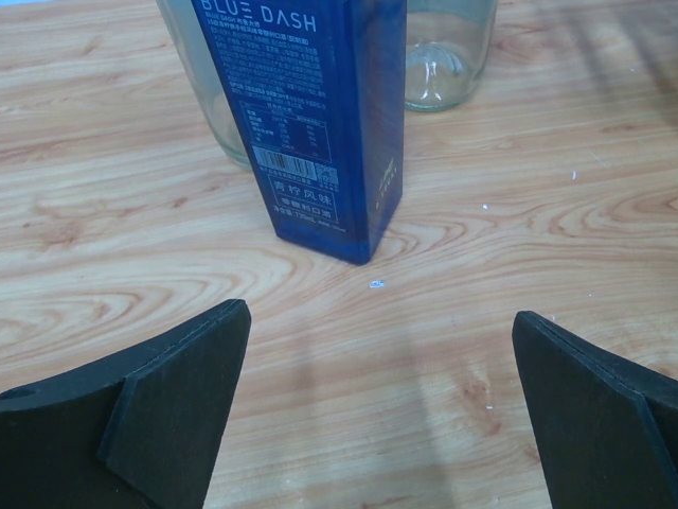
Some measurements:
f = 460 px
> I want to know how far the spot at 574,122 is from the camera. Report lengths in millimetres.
301
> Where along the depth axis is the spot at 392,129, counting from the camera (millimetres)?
212
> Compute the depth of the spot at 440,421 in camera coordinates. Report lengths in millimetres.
205
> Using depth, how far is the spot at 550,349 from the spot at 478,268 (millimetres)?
138
